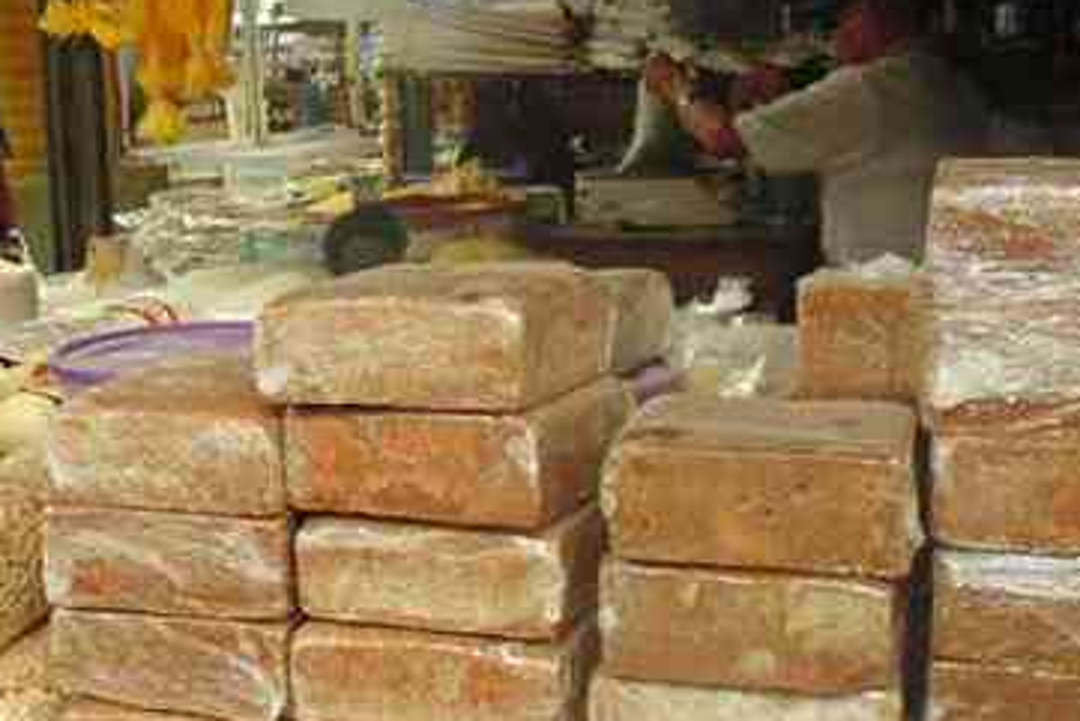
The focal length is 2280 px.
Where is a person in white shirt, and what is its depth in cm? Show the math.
Pixel: (854, 118)
Endpoints: (707, 151), (973, 88)
Apparent span = √((973 − 707)² + (151 − 88)²) = 273 px
True span ≈ 47.4 cm
Distance from the camera = focal length × true span / apparent span = 2280 × 47.4 / 273 = 395.9 cm
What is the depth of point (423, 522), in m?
1.691
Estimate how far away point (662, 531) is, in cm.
160.7
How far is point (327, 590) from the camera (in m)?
1.719
